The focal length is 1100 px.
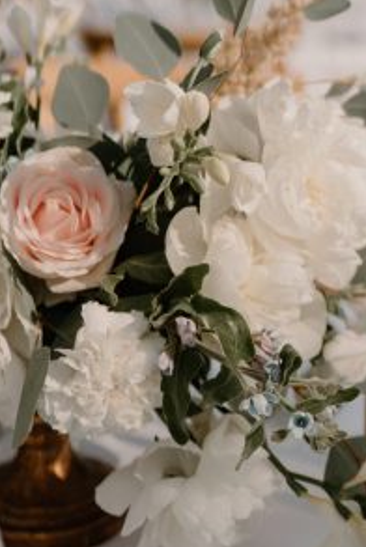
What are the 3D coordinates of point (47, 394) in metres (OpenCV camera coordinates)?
(-0.09, 0.08, 0.74)

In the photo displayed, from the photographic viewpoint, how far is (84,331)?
2.34 ft

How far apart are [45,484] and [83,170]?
11.8 inches

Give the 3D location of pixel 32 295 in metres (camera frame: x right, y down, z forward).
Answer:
(-0.10, 0.02, 0.78)

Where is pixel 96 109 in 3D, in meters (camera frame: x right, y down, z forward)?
(-0.07, -0.12, 0.84)

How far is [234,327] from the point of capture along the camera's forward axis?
715 millimetres

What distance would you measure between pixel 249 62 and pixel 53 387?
28 cm

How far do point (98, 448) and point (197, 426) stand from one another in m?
0.29

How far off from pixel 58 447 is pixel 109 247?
240 mm

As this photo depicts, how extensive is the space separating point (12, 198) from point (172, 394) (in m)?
0.17

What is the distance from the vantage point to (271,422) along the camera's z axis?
87cm

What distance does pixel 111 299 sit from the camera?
76cm

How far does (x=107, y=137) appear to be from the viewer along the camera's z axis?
812 mm

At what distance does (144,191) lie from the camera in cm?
78

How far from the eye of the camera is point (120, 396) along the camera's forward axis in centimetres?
74

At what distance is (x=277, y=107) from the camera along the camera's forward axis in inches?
29.2

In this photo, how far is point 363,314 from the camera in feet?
2.89

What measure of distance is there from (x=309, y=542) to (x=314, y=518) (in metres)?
0.04
